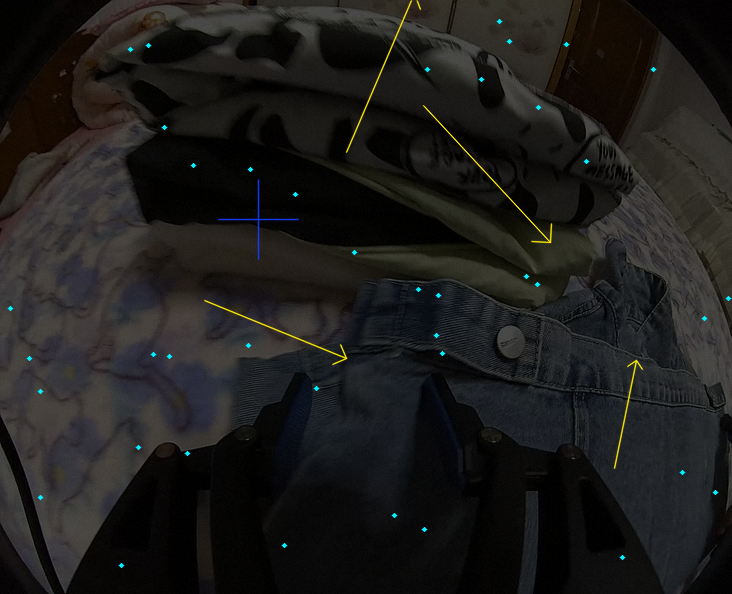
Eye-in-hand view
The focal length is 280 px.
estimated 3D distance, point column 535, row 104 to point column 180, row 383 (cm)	21.1
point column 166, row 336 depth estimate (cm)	14.1
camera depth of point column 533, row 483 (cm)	6.1
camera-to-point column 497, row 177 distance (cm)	9.8
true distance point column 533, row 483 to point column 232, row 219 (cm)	15.9
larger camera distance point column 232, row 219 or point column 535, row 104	point column 232, row 219
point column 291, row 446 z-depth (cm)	8.3
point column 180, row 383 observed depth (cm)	12.6
